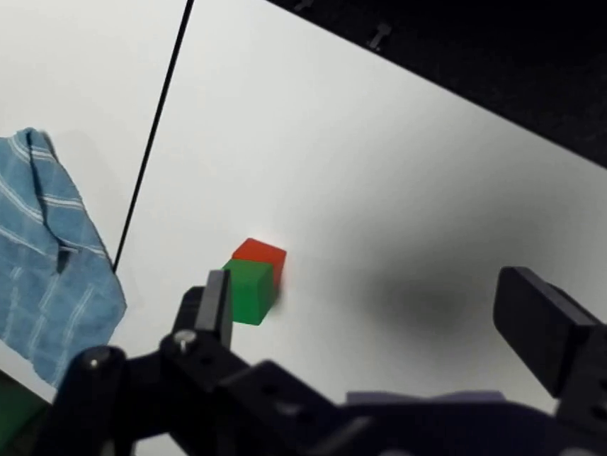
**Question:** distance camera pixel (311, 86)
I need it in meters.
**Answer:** Around 0.490 meters

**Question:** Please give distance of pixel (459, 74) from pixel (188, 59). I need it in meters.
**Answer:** Around 0.881 meters

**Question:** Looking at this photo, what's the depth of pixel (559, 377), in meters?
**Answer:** Around 0.133 meters

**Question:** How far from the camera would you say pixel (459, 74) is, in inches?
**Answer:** Around 47.7 inches

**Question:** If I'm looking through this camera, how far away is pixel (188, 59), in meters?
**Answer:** Around 0.514 meters

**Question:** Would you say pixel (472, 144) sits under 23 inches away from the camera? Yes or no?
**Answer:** Yes

